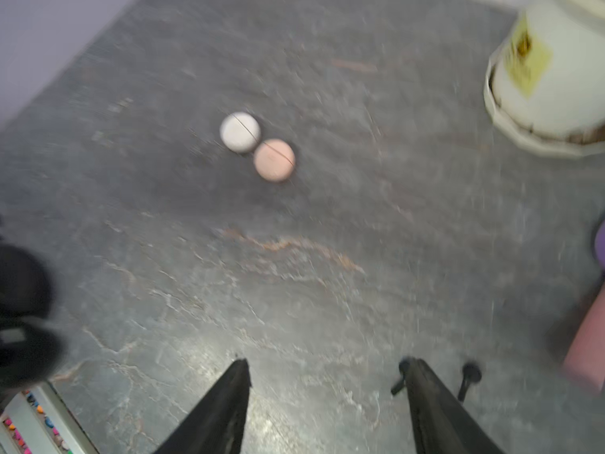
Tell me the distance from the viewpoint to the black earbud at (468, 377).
237 mm

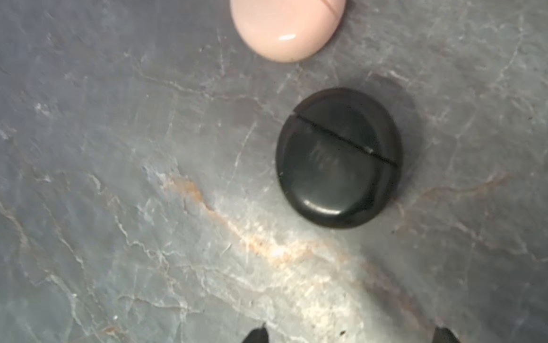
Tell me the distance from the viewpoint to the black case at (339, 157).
109 mm

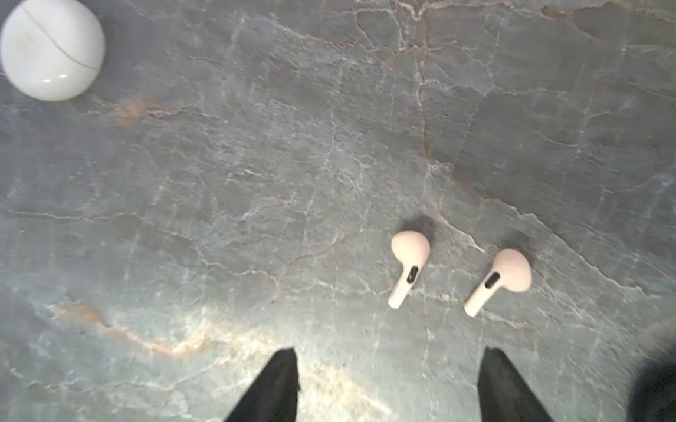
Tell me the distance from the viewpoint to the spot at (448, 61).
167 mm

